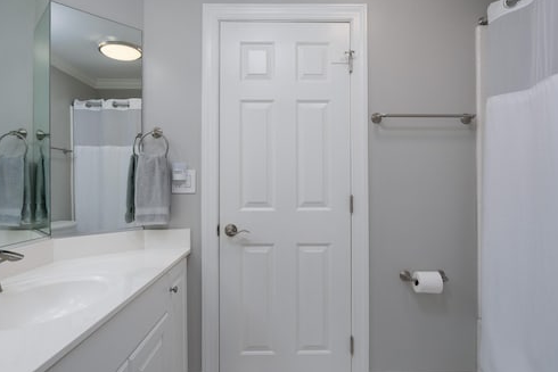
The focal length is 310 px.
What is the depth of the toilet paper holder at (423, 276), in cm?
164.2
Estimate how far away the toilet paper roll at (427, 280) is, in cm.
155.6
